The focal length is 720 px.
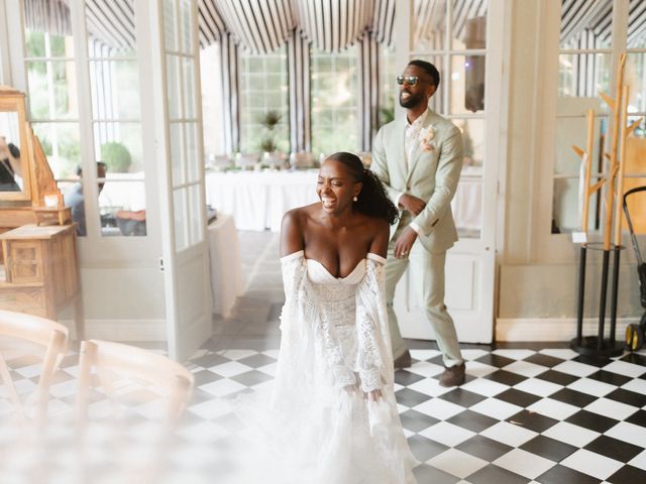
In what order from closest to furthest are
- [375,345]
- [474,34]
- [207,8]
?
[375,345]
[474,34]
[207,8]

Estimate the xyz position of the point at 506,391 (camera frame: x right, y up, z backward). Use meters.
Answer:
(1.04, -0.85, -4.07)

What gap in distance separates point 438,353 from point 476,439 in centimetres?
128

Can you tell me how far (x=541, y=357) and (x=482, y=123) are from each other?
157cm

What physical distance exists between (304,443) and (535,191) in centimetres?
280

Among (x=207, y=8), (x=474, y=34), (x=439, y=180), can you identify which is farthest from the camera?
(x=207, y=8)

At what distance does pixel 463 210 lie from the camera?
499cm

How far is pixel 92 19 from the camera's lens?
4.68 metres

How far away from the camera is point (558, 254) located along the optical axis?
16.2 feet

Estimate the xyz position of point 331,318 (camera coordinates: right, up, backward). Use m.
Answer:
(0.03, -0.30, -2.79)

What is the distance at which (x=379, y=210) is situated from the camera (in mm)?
2869

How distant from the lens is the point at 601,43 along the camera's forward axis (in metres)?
4.76

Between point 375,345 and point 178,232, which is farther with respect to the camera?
point 178,232

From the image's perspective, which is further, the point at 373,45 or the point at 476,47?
the point at 373,45

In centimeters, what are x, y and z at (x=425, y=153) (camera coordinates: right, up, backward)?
(57, 49, -397)

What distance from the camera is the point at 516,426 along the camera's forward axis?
3.62 meters

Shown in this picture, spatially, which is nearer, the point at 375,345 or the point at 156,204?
the point at 375,345

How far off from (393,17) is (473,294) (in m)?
8.41

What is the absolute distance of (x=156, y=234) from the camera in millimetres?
4906

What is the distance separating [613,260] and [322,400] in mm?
3021

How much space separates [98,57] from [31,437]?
330 cm

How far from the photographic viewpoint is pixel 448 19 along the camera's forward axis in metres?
4.58

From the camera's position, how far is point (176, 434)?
1994 millimetres
